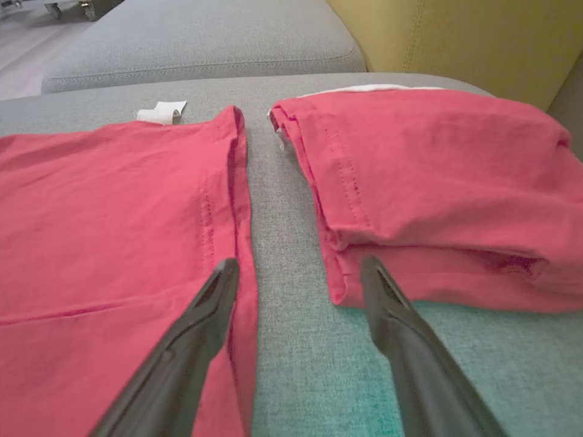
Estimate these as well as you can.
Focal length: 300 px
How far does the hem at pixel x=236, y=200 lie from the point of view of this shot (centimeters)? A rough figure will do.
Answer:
17 cm
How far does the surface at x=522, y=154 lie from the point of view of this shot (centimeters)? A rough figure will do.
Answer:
15 cm
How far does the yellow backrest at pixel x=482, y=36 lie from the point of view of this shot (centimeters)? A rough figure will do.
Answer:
43 cm
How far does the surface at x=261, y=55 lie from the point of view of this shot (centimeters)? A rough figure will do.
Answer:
48 cm
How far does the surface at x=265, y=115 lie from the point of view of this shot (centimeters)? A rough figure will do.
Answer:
25 cm
